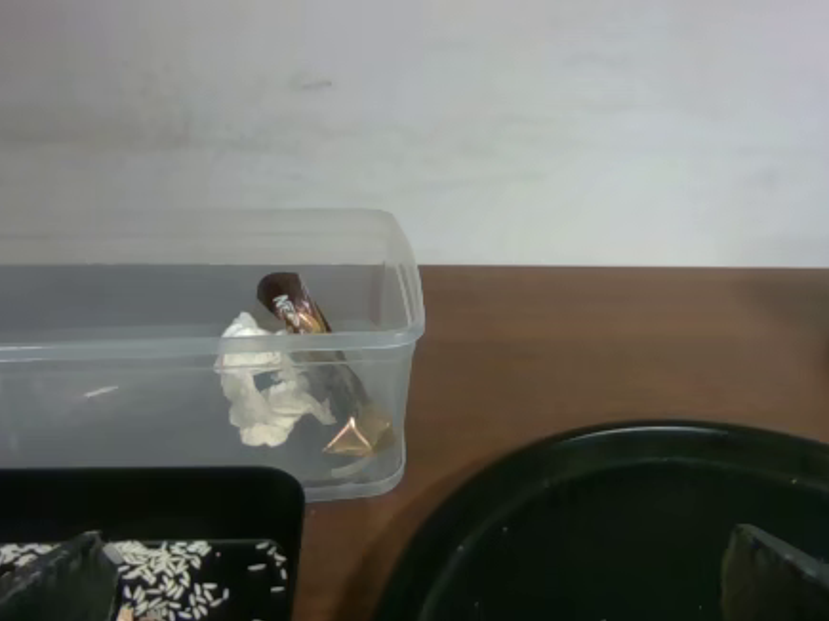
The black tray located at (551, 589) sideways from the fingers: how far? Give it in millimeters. 59 mm to the right.
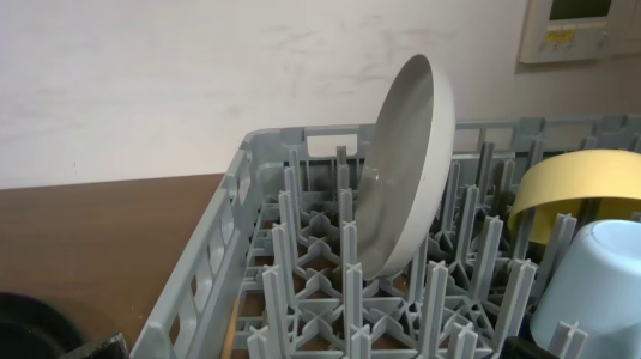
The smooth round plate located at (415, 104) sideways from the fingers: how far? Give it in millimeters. 87 mm to the right.
